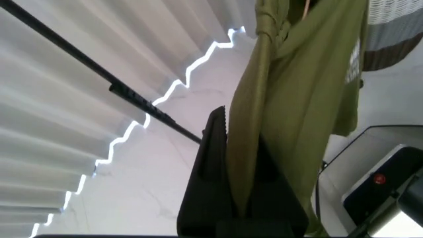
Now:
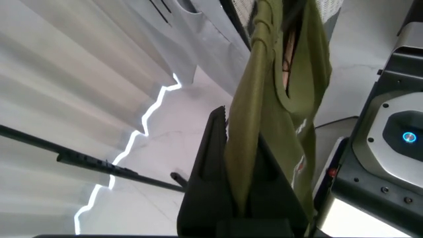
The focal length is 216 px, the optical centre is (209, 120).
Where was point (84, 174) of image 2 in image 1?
[124, 108]
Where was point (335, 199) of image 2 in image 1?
[400, 212]
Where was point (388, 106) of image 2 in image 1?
out of view
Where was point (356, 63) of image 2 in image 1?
out of view
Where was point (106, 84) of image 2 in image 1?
[160, 27]
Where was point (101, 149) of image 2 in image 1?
[143, 89]
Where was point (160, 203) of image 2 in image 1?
[186, 154]
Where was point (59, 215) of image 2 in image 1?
[98, 139]
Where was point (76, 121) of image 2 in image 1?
[127, 57]
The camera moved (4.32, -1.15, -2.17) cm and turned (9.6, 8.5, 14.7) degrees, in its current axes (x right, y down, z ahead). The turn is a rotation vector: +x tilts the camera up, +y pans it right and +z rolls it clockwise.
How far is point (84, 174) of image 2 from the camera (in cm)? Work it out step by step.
Same point in image 1: (124, 108)
Lens distortion: small
Without the rotation = (124, 108) rotated by (-9.6, -8.5, -14.7) degrees = (88, 173)
Disparity in x = 88 - 84 = 4 px, too small to triangulate
Depth by eye ≈ 132.8 cm
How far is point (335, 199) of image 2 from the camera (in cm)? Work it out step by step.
Same point in image 1: (400, 212)
Lens distortion: small
Without the rotation = (400, 212) rotated by (-9.6, -8.5, -14.7) degrees = (379, 197)
Disparity in x = 379 - 335 = 44 px
Pixels from centre = 379 - 209 = 170 px
Depth = (focal length · move right - pixels from centre · move ahead) / disparity = (216 · 4.32 - 170 · (-2.17)) / 44 = (933.12 - (-368.9)) / 44 = 1302.02 / 44 = 29.6 cm
